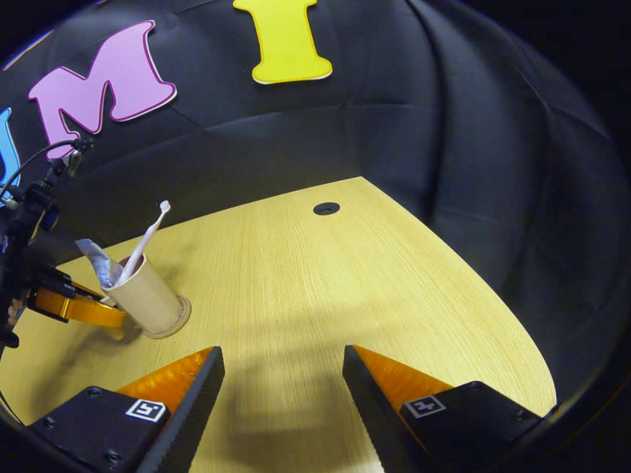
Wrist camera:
How far is the pale wooden desktop at pixel (316,293) from where the picture was taken, in centimetres? Return JSON.
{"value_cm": 29.4}
Please report the distance between the lens and the crumpled white-and-blue toothpaste tube at pixel (97,262). (in centimetres) Return JSON.
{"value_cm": 19.3}
Do you think the surface at (314,222) or the round brown coaster at pixel (186,317) is closer to the camera? Return JSON.
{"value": "round brown coaster at pixel (186,317)"}
Let me check the distance from the crumpled white-and-blue toothpaste tube at pixel (97,262) to the pale wooden desktop at pixel (316,293). (in centimetres) Return JSON.
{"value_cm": 27.6}
Work out how far the round brown coaster at pixel (186,317) is from the surface at (314,222). (in centimetres) Return JSON.
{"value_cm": 28.9}
how about the surface at (312,90), is it farther than 21cm from the camera
Return JSON.
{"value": true}
Give me the depth of the surface at (119,296). (in centimetres) Return JSON.
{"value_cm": 20.8}
Depth to the surface at (402,391), please. (in centimetres) Return JSON.
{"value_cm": 8.4}
